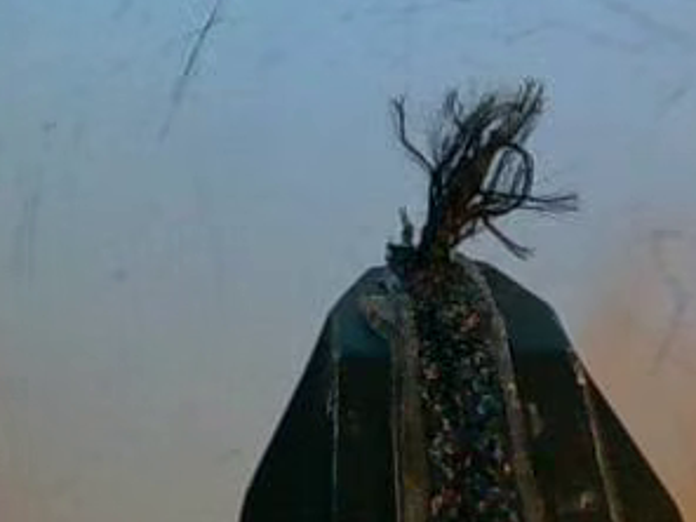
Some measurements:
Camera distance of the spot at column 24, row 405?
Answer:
23 cm.
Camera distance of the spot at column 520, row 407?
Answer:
8 cm.
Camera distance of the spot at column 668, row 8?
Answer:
17 cm.
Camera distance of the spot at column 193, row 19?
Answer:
19 cm.
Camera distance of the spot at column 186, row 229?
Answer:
21 cm.
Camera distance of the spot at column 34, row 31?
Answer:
20 cm.
